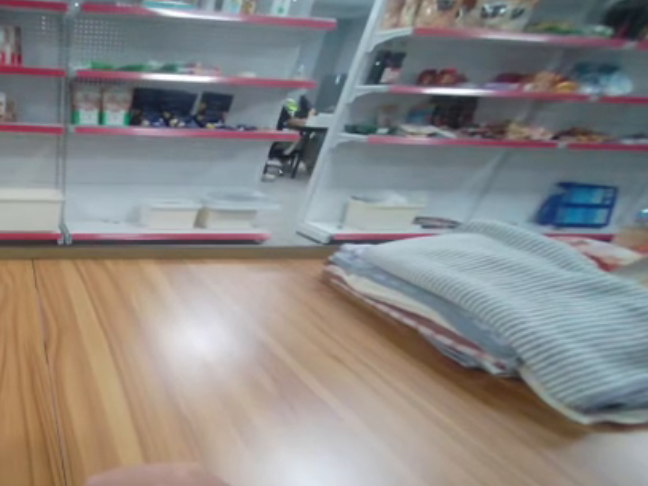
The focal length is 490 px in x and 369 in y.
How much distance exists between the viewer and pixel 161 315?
0.560m

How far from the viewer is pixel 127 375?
404 mm

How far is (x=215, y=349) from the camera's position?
50.0cm

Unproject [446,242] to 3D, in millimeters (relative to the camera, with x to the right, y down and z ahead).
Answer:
(130, 6, 722)

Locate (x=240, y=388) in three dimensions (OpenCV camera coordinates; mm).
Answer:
(-59, 164, 431)

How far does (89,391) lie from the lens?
36.2cm

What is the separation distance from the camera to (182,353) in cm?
47.4

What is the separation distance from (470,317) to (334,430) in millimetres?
239

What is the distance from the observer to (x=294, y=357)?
524 mm

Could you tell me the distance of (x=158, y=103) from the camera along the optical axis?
2.670 metres

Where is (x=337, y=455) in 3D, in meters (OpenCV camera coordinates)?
(0.018, 0.199, 0.365)

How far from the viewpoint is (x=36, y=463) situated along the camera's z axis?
0.845ft

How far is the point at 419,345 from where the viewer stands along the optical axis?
0.619 m
